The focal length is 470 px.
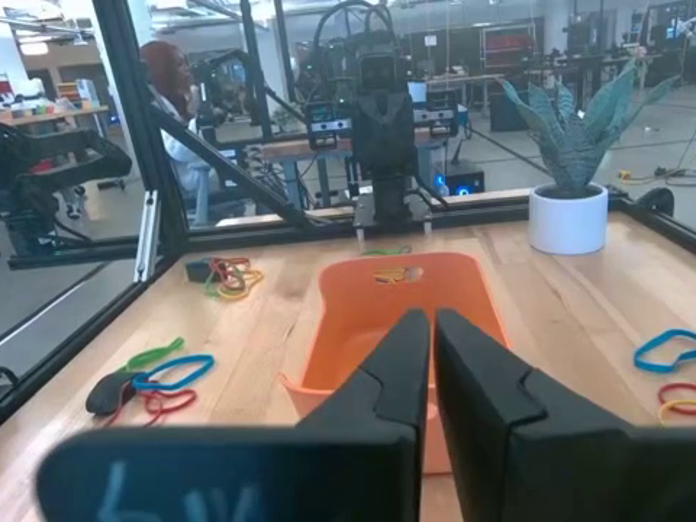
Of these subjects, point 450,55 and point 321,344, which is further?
point 450,55

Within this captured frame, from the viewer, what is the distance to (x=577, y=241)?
575 mm

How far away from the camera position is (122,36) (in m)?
0.667

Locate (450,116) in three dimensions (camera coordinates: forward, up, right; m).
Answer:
(0.618, 0.192, 0.136)

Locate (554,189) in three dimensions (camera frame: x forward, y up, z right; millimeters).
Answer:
(599, 94, 272)

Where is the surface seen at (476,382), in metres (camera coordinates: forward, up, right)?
(0.072, -0.019, 0.020)

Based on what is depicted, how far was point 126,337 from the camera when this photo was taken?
0.539m

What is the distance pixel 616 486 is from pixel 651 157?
4223 millimetres

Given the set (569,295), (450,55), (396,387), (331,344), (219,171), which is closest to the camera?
(396,387)

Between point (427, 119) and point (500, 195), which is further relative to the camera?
point (500, 195)

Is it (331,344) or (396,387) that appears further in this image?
(331,344)

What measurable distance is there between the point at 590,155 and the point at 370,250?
32.1cm

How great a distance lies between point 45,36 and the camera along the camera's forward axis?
12.495 ft

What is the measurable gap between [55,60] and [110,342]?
423.6 cm

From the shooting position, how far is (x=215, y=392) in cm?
41.6

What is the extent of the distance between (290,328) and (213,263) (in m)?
0.218

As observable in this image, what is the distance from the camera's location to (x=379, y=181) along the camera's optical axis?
2.376 feet

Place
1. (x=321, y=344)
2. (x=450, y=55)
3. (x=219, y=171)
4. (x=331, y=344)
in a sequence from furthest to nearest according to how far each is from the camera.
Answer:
1. (x=450, y=55)
2. (x=219, y=171)
3. (x=331, y=344)
4. (x=321, y=344)

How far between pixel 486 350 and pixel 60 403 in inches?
18.20

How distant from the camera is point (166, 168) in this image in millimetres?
743

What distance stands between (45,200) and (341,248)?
1.570 ft

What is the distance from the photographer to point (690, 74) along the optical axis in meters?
3.505

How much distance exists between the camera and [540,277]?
0.541 metres
